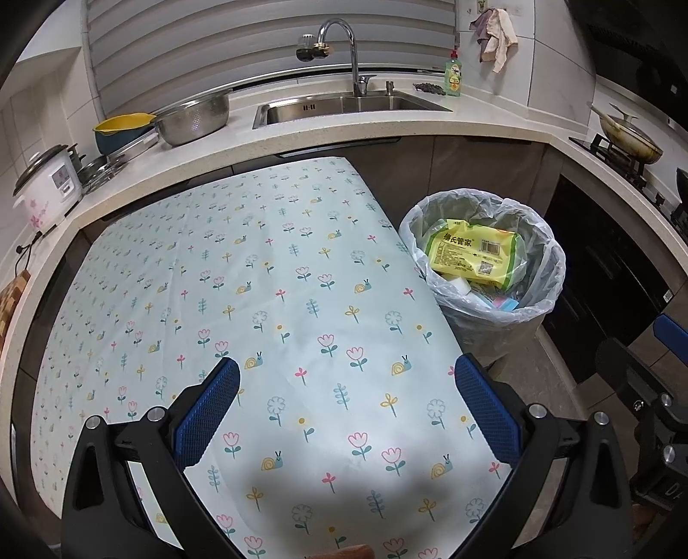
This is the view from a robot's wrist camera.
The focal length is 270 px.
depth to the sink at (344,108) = 893 mm.
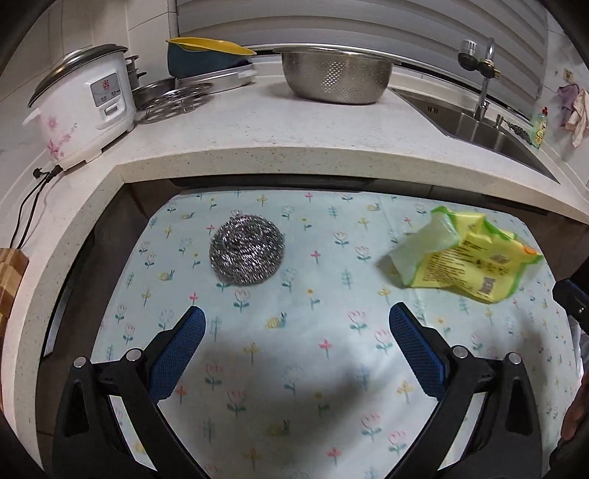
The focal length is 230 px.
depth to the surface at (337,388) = 152 mm.
